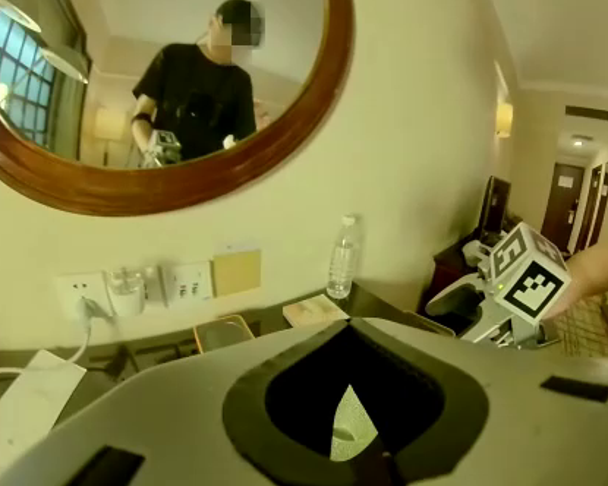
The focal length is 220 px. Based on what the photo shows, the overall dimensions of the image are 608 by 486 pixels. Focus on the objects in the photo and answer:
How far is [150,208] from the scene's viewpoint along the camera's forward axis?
0.320m

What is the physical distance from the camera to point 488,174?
1512 millimetres

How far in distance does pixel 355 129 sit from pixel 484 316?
0.501 metres

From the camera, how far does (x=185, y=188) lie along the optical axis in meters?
0.339

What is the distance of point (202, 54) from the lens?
0.920 feet

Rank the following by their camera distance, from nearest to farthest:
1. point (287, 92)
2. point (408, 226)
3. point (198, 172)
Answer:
point (198, 172), point (287, 92), point (408, 226)

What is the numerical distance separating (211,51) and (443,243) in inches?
53.74

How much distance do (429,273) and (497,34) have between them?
7.393 feet

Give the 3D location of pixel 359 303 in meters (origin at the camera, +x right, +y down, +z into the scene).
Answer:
(0.142, 0.163, 0.571)

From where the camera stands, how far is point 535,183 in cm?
223.1

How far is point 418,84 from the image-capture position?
23.13 inches

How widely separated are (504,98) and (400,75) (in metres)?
2.158

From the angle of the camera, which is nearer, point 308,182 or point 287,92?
point 287,92

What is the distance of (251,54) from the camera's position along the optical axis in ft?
1.038

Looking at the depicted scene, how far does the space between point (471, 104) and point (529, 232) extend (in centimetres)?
129.8

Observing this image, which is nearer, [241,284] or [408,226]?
[241,284]

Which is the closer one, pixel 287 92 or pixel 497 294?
pixel 497 294

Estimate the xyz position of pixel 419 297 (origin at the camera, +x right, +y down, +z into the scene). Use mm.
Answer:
(661, 342, 1182)

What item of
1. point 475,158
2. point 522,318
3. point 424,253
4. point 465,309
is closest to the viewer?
point 522,318

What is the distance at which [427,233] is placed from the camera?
3.160 feet

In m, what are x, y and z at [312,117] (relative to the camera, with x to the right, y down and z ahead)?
(0.011, -0.256, 0.411)

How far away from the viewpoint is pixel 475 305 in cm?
26.7

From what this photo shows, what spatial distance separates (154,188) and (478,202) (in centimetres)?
204.0
